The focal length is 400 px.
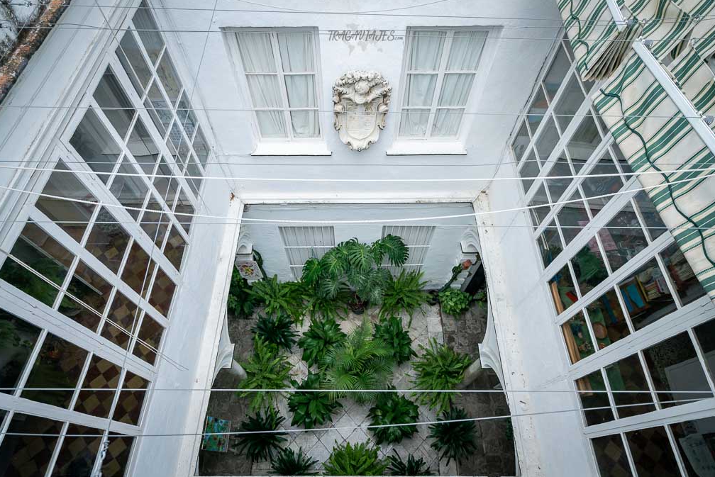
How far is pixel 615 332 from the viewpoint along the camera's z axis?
4.37m

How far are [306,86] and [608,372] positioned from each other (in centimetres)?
546

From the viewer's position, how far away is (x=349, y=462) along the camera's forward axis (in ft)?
22.6

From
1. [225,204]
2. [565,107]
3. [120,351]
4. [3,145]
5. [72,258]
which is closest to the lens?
[3,145]

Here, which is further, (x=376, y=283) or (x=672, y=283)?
(x=376, y=283)

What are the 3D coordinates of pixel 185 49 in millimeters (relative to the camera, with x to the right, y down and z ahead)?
(-2349, -2578, 5428)

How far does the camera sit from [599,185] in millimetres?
4561

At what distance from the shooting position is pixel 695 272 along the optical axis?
9.24 ft

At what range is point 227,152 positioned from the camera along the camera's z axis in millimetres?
6804

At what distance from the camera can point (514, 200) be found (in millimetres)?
6577

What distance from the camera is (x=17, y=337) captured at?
2.94m

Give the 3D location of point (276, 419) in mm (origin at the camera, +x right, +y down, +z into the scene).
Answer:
(-1567, 3493, 7652)

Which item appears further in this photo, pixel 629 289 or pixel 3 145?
pixel 629 289

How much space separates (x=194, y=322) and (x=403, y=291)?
476 centimetres

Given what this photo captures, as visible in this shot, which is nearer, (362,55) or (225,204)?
(362,55)

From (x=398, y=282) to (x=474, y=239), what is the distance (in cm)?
203

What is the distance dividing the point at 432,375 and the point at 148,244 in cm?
602

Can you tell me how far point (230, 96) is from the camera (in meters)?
5.99

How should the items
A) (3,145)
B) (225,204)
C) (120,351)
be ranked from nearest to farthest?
(3,145), (120,351), (225,204)

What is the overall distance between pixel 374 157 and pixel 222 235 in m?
3.14

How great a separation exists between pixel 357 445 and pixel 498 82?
6653mm

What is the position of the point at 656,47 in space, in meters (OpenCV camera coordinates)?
(2.44, -1.56, 3.22)

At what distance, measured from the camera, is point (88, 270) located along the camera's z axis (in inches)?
147
